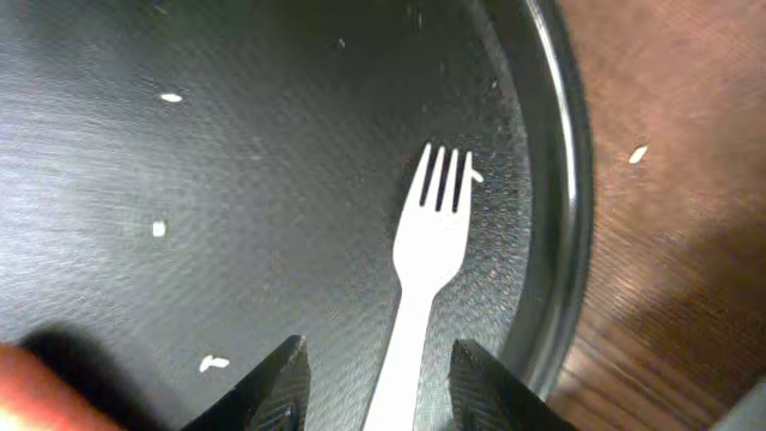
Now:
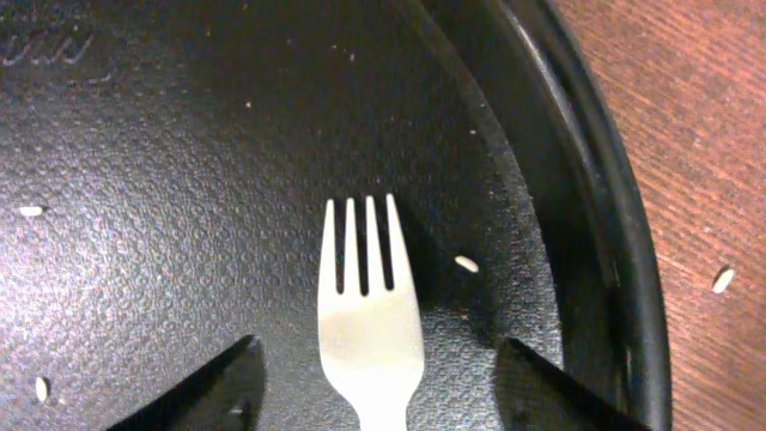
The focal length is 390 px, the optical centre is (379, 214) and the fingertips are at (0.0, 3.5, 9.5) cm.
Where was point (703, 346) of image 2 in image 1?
[621, 202]
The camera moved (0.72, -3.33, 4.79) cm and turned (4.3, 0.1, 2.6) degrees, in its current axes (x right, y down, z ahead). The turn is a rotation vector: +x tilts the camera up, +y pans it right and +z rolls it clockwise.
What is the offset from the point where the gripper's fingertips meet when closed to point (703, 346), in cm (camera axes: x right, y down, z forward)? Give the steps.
Same point in image 1: (621, 202)
Lens distortion: small
Corrected for the turn = (621, 202) rotated by (-4.3, -0.1, -2.6) degrees = (620, 220)
Parallax in y = 220 − 346 = -126 px
Pixels from centre = 220 − 214 = 6 px
Depth = (focal length × move down − pixels from centre × move ahead) ÷ parallax = (390 × (-3.33) − 6 × 4.79) ÷ (-126) = (-1298.7 − 28.74) ÷ (-126) = -1327.44 ÷ (-126) = 10.5 cm
Right of the camera = (x − centre x) × depth ÷ focal length = (703 − 379) × 10.5 ÷ 390 = 8.7 cm
Down from the camera = (y − centre y) × depth ÷ focal length = (346 − 214) × 10.5 ÷ 390 = 3.6 cm
Offset = (right, down, depth) − fingertips = (8.7, 3.6, 10.5) − (0.0, 3.5, 9.5) = (8.7, 0.1, 1.0) cm
Between the fingers? no
